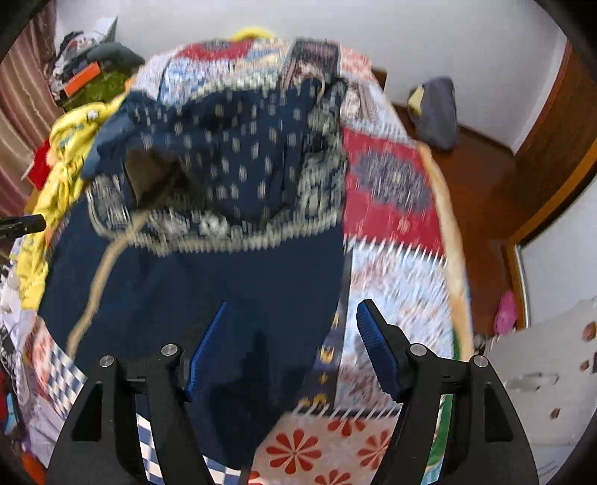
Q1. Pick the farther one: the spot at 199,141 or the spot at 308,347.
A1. the spot at 199,141

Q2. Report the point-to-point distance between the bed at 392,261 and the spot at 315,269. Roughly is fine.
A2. 8 centimetres

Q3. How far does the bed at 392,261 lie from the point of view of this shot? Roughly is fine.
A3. 21 centimetres

